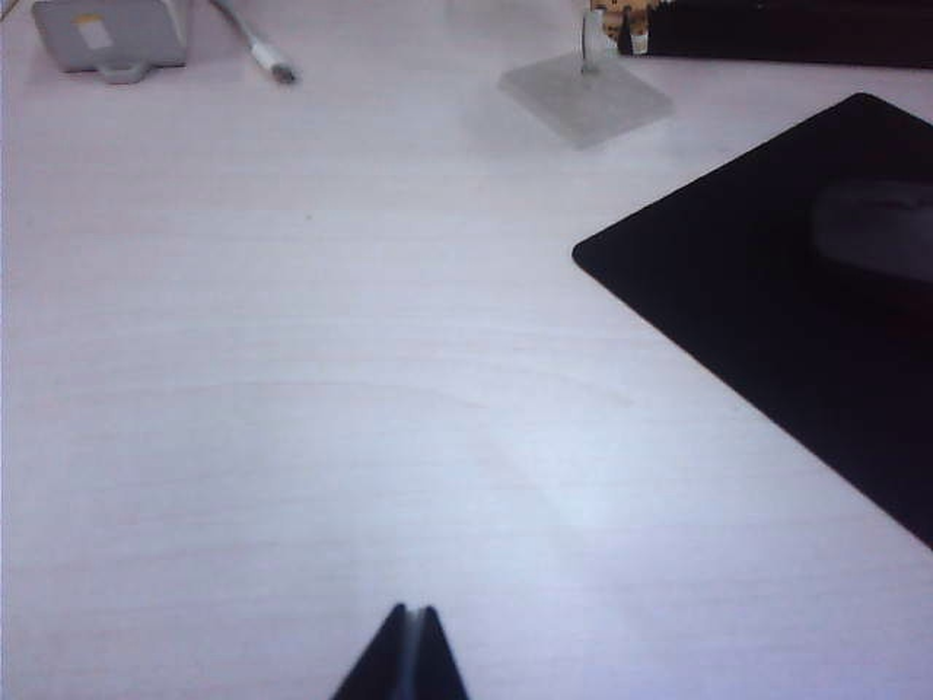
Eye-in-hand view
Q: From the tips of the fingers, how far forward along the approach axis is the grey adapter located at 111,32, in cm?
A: 25.7
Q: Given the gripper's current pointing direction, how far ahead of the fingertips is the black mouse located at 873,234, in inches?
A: 6.4
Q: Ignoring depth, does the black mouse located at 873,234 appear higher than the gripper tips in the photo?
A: yes
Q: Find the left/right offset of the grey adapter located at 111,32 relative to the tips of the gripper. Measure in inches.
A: left: 6.1
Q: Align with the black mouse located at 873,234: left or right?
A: right
